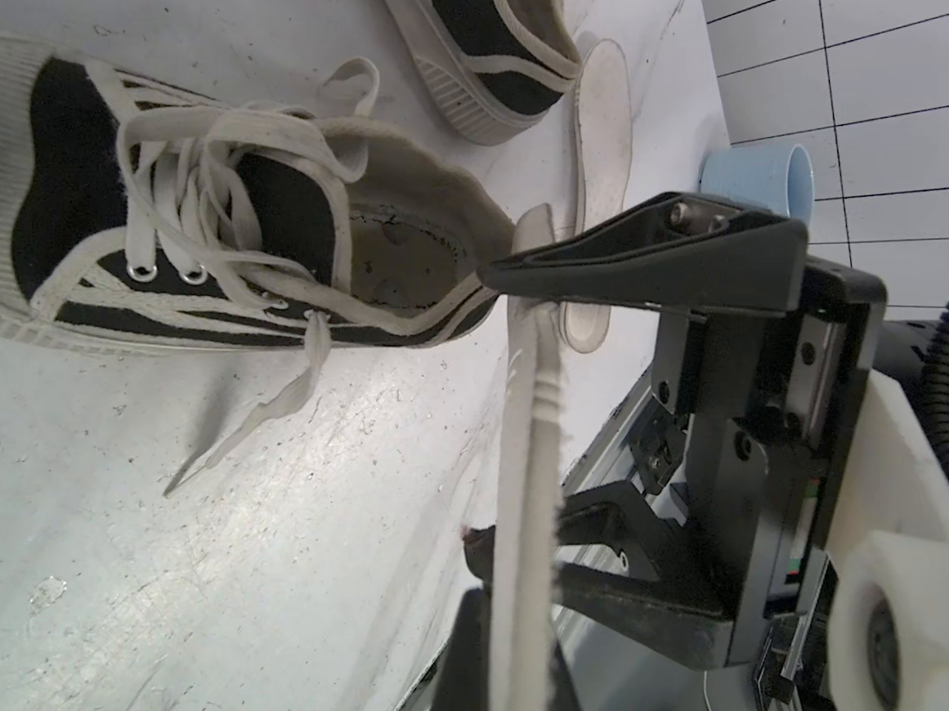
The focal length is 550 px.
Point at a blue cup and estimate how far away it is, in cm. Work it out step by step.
Pixel: (749, 172)
Edges: (708, 155), (813, 187)
Span in pixels = √((813 - 708)² + (187 - 155)²) = 110 px
True span ≈ 10.7 cm
Distance from the camera = focal length · true span / span in pixels = 550 · 10.7 / 110 = 53.5 cm
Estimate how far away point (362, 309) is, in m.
0.193
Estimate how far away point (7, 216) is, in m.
0.163
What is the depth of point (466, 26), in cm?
26.8
